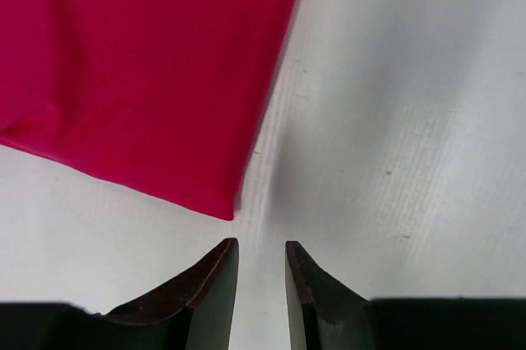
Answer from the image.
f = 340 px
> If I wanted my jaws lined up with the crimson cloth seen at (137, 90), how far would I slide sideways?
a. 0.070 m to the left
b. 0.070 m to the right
a
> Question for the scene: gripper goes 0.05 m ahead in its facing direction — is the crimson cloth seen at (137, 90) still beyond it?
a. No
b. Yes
b
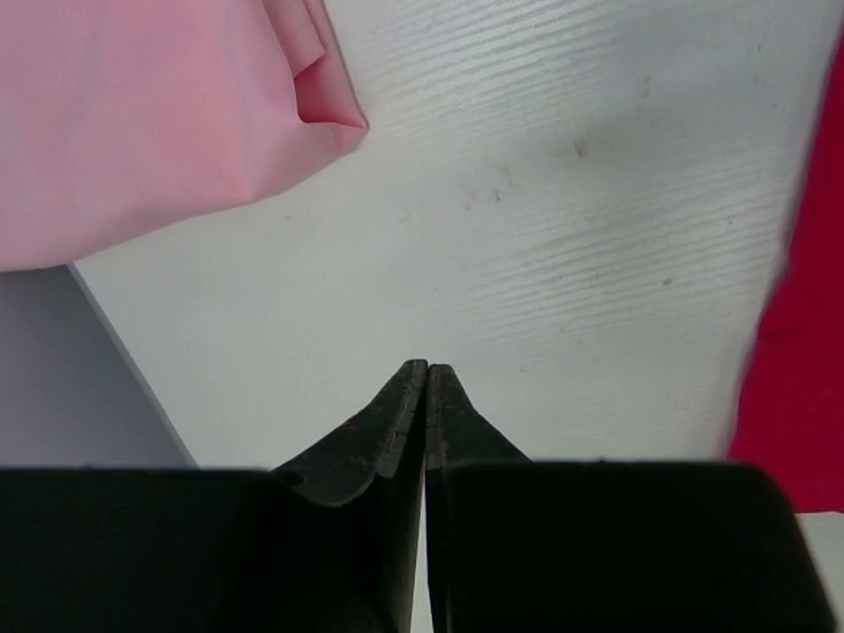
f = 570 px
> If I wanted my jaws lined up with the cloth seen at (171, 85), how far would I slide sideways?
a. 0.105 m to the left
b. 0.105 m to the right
a
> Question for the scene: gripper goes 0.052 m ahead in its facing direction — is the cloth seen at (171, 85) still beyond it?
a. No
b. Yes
b
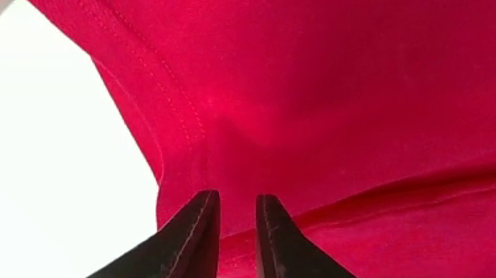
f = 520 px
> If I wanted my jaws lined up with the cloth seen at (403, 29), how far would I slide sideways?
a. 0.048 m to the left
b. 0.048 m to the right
b
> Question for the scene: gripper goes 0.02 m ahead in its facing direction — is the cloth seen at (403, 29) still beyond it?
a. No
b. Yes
b
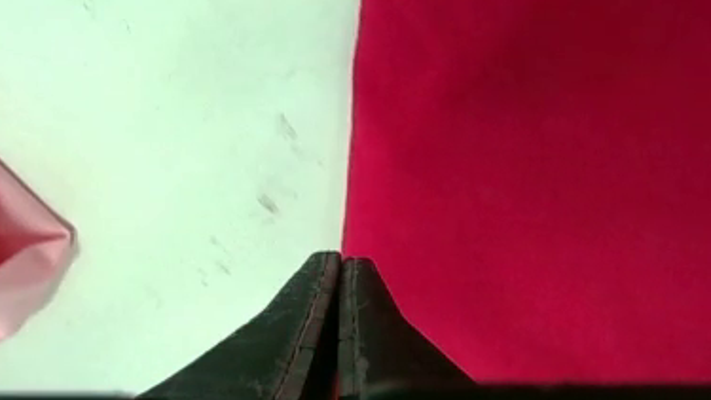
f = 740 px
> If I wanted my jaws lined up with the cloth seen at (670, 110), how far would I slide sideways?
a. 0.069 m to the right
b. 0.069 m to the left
a
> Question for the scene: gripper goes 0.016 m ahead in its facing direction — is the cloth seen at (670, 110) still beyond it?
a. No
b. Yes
b
